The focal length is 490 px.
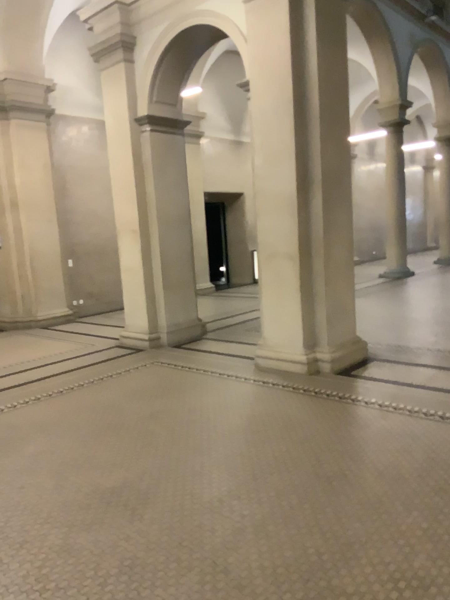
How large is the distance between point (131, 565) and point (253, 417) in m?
1.90

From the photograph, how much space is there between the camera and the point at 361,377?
16.0ft

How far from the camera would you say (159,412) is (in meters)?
4.31

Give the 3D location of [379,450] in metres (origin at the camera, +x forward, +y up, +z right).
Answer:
(3.32, -1.06, 1.06)

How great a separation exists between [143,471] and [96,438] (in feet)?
2.45

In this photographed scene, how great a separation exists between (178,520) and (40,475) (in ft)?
3.84

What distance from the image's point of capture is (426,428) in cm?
363

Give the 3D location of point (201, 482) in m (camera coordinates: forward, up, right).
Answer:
(3.05, -1.18, -0.14)

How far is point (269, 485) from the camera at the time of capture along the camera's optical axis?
9.75 feet

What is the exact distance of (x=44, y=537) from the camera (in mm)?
2605

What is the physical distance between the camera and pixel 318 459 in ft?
10.7

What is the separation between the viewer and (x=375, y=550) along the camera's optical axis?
232 cm

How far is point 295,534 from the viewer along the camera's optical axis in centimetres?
248

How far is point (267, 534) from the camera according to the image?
249 cm

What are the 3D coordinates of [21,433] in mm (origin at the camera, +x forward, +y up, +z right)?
(4012, -1150, -1665)
